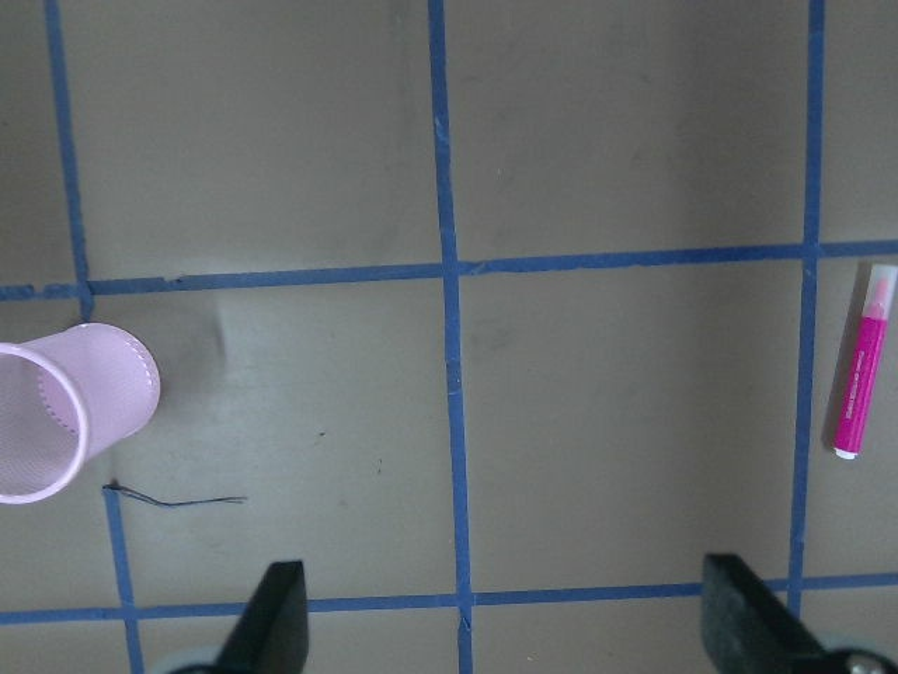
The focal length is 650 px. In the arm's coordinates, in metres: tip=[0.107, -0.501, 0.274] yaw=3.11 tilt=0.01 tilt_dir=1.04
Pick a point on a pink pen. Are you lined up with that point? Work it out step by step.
Pink pen: pixel (880, 291)
Spot straight below the gripper: (475, 375)
Gap right in the image ≈ 0.268 m
Gap up in the image ≈ 0.051 m
Image right, in the arm's axes = (cos(yaw), sin(yaw)) = (cos(3.11), sin(3.11)) = (-1.000, 0.032)
Image up, in the arm's axes = (-sin(yaw), cos(yaw)) = (-0.032, -1.000)
Move = gap right × image right + gap up × image up = 0.268 × (-1.000, 0.032) + 0.051 × (-0.032, -1.000) = (-0.270, -0.042) m
Target = tip + move = (0.107, -0.501) + (-0.270, -0.042) = (-0.163, -0.543) m
Distance to move = √((-0.270)² + (-0.042)²) = 0.273 m
Lined up (within 0.02 m)? 0.273 ≥ 0.02, so no
